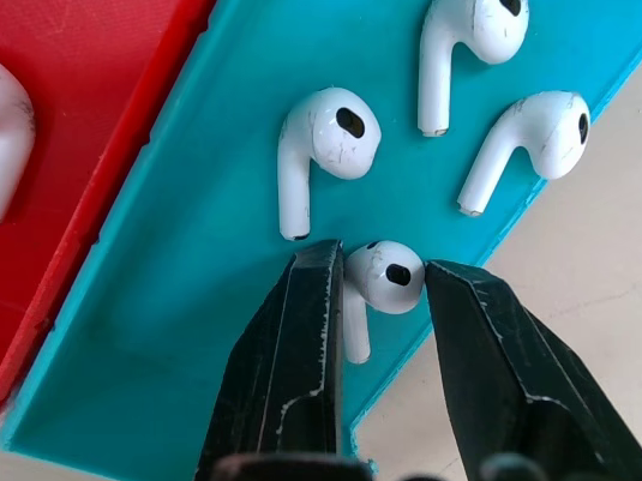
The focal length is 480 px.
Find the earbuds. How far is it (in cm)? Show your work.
Pixel: (331, 154)
Edge pixels: (279, 193), (365, 103)
Apparent span = sqrt((365 - 279)**2 + (193 - 103)**2) = 124 px
True span ~ 2.3 cm
Depth = focal length * true span / apparent span = 480 * 2.3 / 124 = 8.9 cm
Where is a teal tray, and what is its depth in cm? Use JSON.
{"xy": [216, 265], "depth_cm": 9.5}
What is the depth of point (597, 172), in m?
0.10
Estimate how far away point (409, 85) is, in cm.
9.0
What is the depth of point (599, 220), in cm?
10.9
